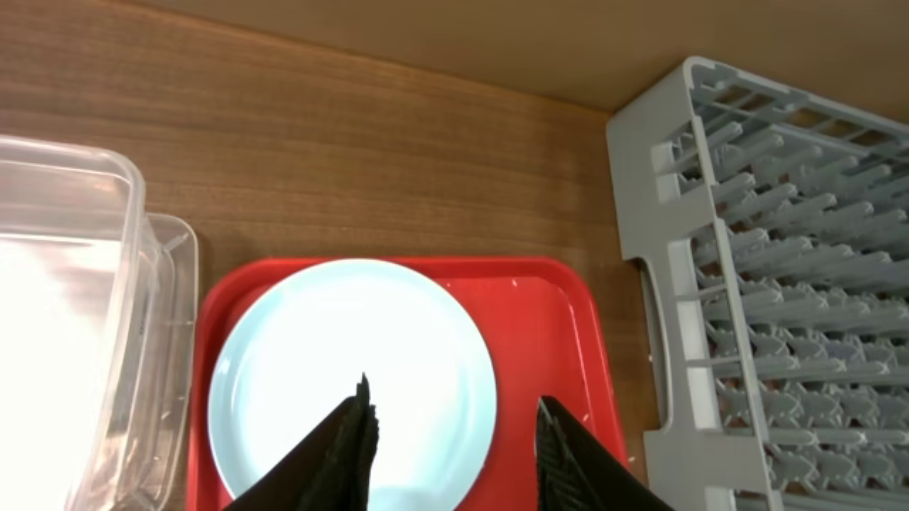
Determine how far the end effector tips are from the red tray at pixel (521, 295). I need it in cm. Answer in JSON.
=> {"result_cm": 29.4}
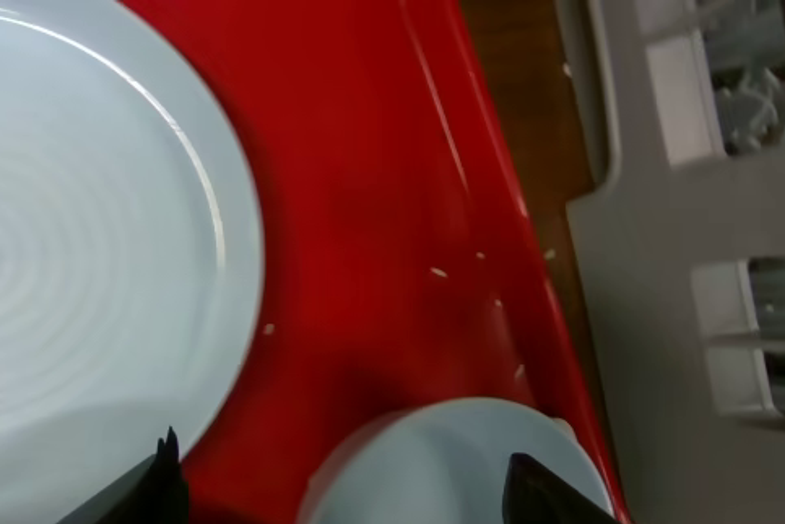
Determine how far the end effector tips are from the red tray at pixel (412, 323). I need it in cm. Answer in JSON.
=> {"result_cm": 12.6}
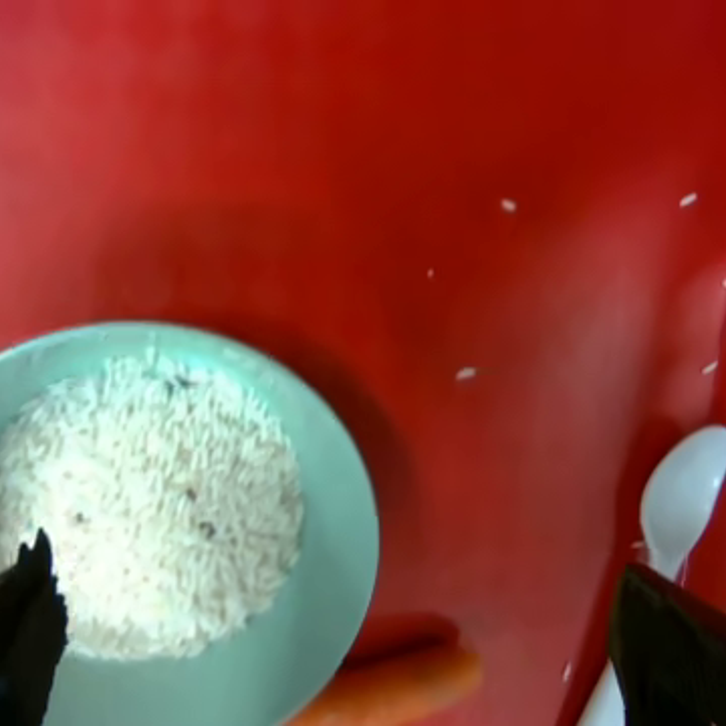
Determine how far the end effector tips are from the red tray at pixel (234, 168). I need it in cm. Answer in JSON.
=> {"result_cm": 13.2}
